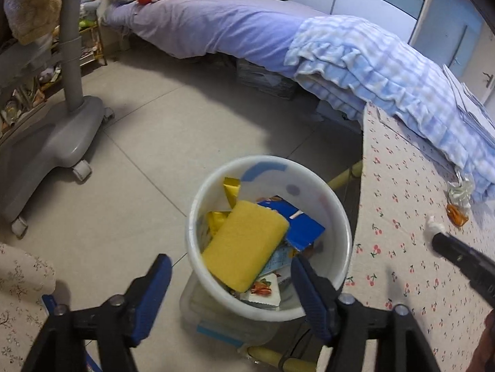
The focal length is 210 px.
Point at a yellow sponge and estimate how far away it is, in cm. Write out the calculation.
Pixel: (251, 232)
Endpoints: (220, 227), (268, 259)
Apparent size = sqrt((268 - 220)^2 + (259 - 227)^2) = 58 px
Physical size ≈ 6.0 cm
Distance from the camera = focal length * physical size / apparent size = 210 * 6.0 / 58 = 21.7 cm
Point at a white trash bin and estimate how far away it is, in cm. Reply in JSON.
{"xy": [265, 176], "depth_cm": 27.5}
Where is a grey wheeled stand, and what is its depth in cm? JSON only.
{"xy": [58, 141], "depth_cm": 49.5}
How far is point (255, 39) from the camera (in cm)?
51.2
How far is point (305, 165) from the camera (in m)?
0.665
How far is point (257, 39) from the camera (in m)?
0.507
